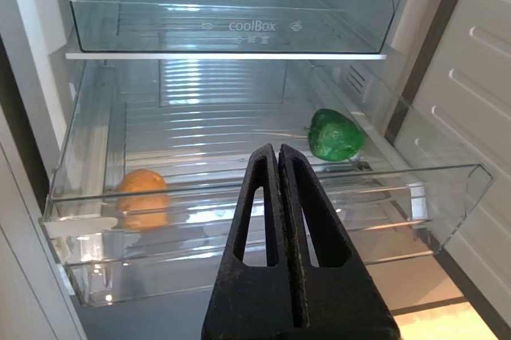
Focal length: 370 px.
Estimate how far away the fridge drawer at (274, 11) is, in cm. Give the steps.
Real size ≈ 43.6 cm
Edge pixels: (72, 11), (395, 11)
Size in the image = 395 − 72 = 323 px
Distance from the camera = focal length × real size / size in the image = 370 × 43.6 / 323 = 49.9 cm
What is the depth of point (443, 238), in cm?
49.2
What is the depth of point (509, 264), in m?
0.407
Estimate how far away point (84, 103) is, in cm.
50.1
